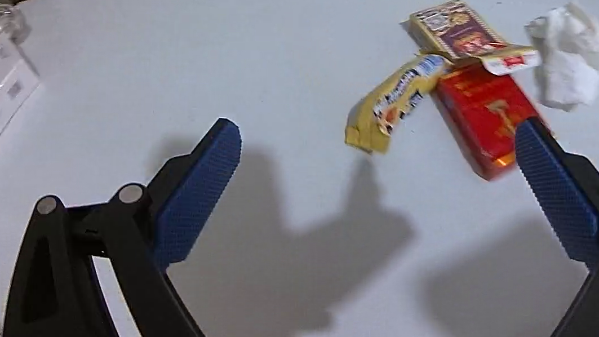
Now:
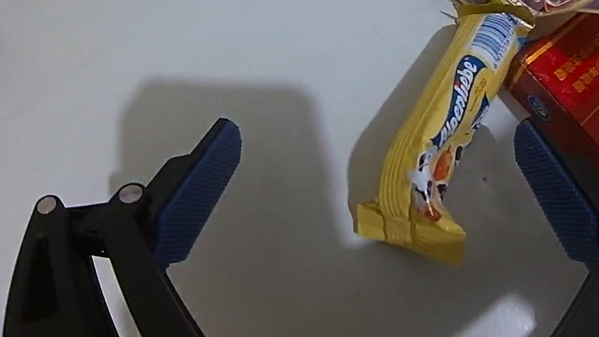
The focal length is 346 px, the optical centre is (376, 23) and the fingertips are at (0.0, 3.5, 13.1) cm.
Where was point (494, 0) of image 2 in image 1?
[437, 49]
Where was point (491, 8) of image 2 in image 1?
[435, 52]
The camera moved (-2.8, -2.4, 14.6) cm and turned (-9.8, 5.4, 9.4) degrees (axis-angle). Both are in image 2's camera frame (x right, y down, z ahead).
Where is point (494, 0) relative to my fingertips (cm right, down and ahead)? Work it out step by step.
Same point in image 1: (437, 49)
Lens distortion: small
With the camera's turn undone = (437, 49) rotated by (9.8, -5.4, -9.4) degrees = (403, -18)
Disparity in x = 403 - 494 = -91 px
Pixels from centre = 403 - 376 = 27 px
Depth = (focal length * move right - pixels from centre * move ahead) / disparity = (346 * (-2.8) - 27 * 14.6) / (-91) = (-968.8 - 394.2) / (-91) = -1363 / (-91) = 15.0 cm
Right of the camera ≈ 5.3 cm
Down from the camera ≈ -1.0 cm
From the fingertips = (right, down, depth) - fingertips = (5.3, -1.0, 15.0) - (0.0, 3.5, 13.1) = (5.3, -4.5, 1.9) cm
Would closing now pinch that exact spot? no
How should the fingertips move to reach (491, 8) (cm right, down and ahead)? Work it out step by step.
Same point in image 1: (435, 52)
Lens distortion: small
With the camera's turn undone = (435, 52) rotated by (9.8, -5.4, -9.4) degrees = (401, -14)
Disparity in x = 401 - 491 = -90 px
Pixels from centre = 401 - 376 = 25 px
Depth = (focal length * move right - pixels from centre * move ahead) / disparity = (346 * (-2.8) - 25 * 14.6) / (-90) = (-968.8 - 365) / (-90) = -1333.8 / (-90) = 14.8 cm
Right of the camera ≈ 5.1 cm
Down from the camera ≈ -0.7 cm
From the fingertips = (right, down, depth) - fingertips = (5.1, -0.7, 14.8) - (0.0, 3.5, 13.1) = (5.1, -4.2, 1.7) cm
Would closing now pinch that exact spot? no
